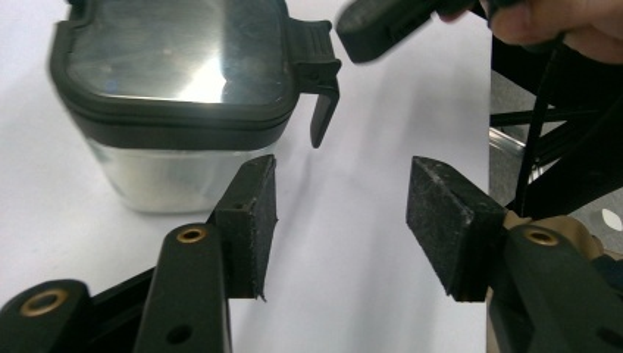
the container at pixel <177, 94> z-depth (inches)	4
the point at <443, 237> depth from viewpoint (inches)	3
the point at <293, 246> or the point at <107, 119> in front	point at <107, 119>
the point at <293, 246> to the point at <531, 37> straight line (inches)	6
the point at <353, 258> depth value (inches)	7
the point at <369, 266> camera depth (inches)	7
lens-to-point at <334, 227> distance (inches)	7
